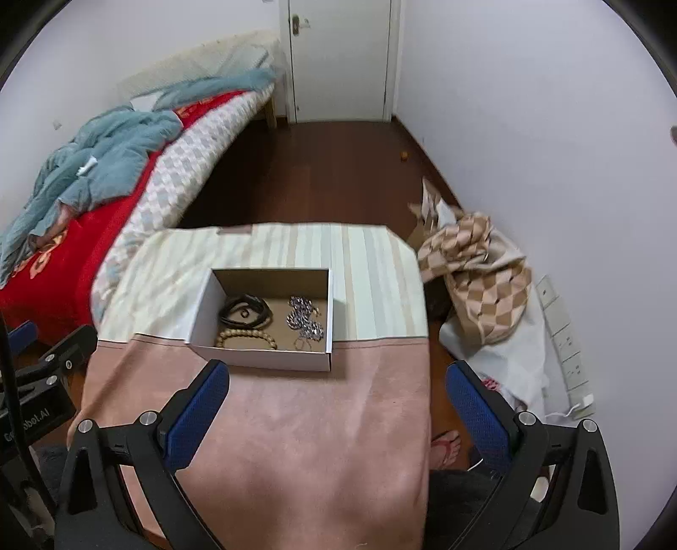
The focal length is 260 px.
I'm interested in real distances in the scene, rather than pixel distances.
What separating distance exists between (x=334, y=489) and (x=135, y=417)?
0.31m

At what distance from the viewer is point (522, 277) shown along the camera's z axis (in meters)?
0.61

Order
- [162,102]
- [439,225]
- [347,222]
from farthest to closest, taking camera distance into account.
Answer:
[162,102], [347,222], [439,225]

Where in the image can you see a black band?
(245, 311)

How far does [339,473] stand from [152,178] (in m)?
0.86

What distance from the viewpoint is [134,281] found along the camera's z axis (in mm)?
411

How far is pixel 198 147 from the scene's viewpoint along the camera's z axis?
0.74 m

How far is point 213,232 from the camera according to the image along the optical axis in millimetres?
485

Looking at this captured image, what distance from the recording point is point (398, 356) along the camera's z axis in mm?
348

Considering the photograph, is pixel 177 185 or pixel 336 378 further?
pixel 177 185

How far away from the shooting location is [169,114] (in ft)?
2.35

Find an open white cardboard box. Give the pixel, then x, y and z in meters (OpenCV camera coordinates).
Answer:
[262,358], at (-0.091, 0.087, 0.301)

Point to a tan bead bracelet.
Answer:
(245, 334)

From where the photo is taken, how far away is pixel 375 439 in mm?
282

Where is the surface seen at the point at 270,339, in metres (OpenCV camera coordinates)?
(-0.094, 0.073, 0.354)

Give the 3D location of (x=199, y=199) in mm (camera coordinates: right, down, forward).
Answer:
(-793, -502, 1290)

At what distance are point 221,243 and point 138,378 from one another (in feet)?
0.97

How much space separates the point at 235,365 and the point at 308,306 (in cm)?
13.9

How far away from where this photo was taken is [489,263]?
69.1cm
